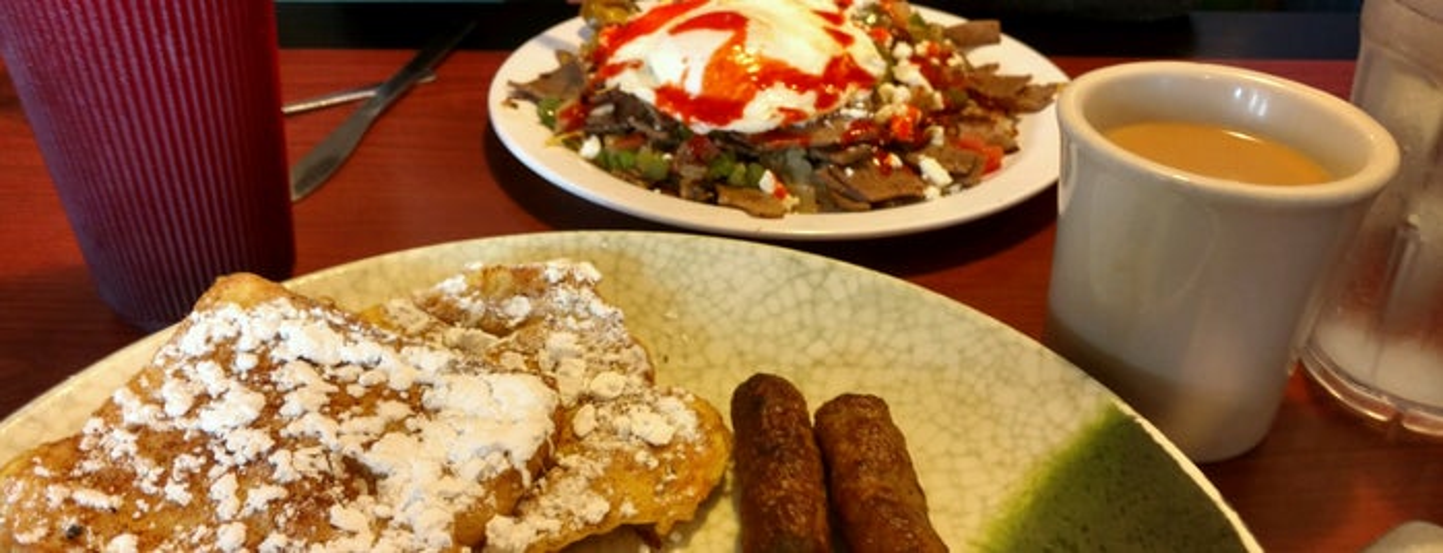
The camera's distance to the white ceramic mug seen at (1200, 244) comes out to 38.5 centimetres.
The distance between the lens and the knife seen at (368, 116) is 58.7 centimetres.
The z-distance from the camera to pixel (1437, 434) is 42.9 centimetres.
Straight-line distance, the white ceramic mug seen at (1200, 244) to the knife seen at (368, 116): 33.1 centimetres.
The camera's distance to pixel (438, 368) comes out to 38.5 centimetres.
The direct distance between pixel (438, 368) and pixel (1437, 434) works out to 27.7 centimetres.
In this image, the depth of pixel (1142, 110) is roughly 42.4 centimetres.
